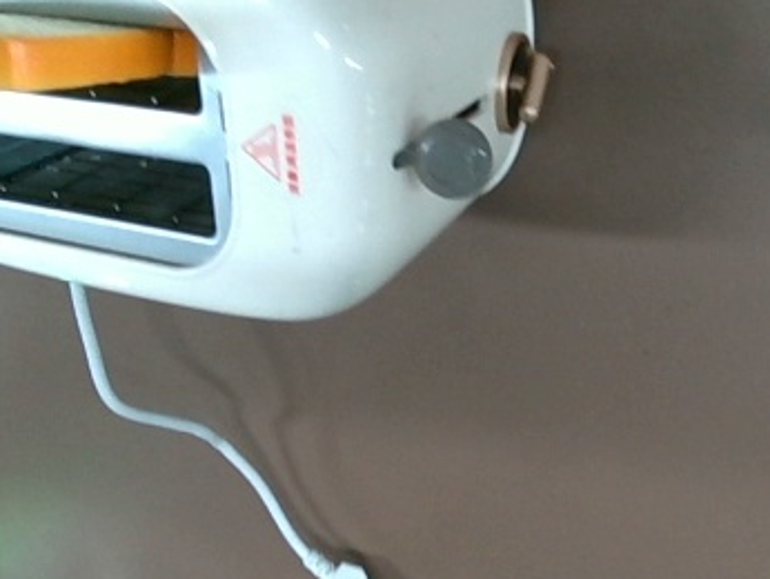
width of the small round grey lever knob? Around 2.3 cm.
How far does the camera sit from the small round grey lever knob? Around 25.8 cm.
